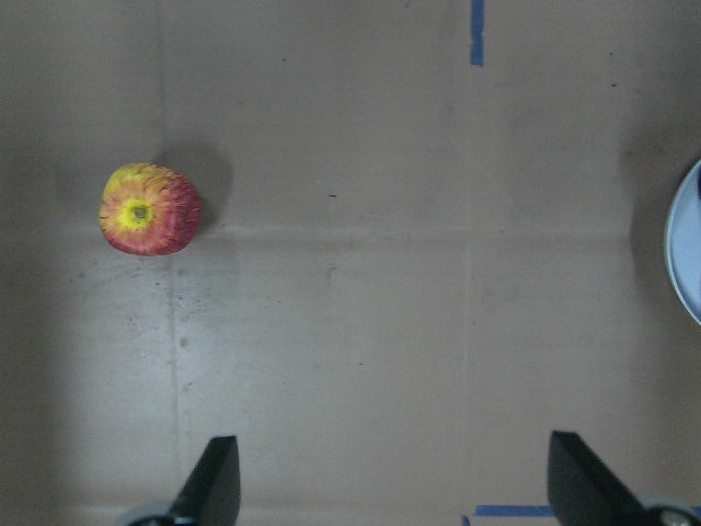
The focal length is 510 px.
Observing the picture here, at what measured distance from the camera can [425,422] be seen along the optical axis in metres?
0.42

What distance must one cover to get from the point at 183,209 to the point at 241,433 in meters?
0.19

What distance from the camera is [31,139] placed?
40.7 centimetres

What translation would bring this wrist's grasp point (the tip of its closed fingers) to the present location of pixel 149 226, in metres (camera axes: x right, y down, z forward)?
(-0.152, -0.084, 0.191)

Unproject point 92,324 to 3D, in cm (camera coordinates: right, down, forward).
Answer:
(-21.4, 5.0, 41.9)

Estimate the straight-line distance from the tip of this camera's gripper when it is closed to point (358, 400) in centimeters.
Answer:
26.9

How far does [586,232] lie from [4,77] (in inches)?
18.92

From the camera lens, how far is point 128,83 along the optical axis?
0.40 meters

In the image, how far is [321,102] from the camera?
0.40 m

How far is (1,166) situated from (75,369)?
0.578 feet

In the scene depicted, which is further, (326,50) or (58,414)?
(58,414)

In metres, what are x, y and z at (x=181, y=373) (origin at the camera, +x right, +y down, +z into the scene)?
(-0.142, 0.090, 0.422)

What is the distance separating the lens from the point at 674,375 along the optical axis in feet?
1.37

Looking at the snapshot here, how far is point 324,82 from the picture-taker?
15.70 inches

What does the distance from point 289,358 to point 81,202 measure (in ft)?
0.69

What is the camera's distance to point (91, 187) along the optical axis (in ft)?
1.34

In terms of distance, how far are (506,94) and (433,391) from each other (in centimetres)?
24.5

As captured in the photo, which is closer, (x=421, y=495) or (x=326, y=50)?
(x=326, y=50)

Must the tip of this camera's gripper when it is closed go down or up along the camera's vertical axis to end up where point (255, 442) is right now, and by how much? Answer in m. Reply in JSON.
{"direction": "down", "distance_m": 0.091}

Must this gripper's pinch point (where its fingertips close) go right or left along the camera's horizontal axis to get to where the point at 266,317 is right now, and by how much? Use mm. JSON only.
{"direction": "left", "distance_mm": 82}

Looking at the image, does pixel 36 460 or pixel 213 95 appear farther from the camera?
pixel 36 460

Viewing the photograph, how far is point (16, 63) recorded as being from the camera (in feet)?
1.32

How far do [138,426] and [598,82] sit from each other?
0.47 m

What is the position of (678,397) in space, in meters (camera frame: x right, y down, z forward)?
(0.271, 0.110, 0.419)

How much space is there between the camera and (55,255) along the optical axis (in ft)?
1.36
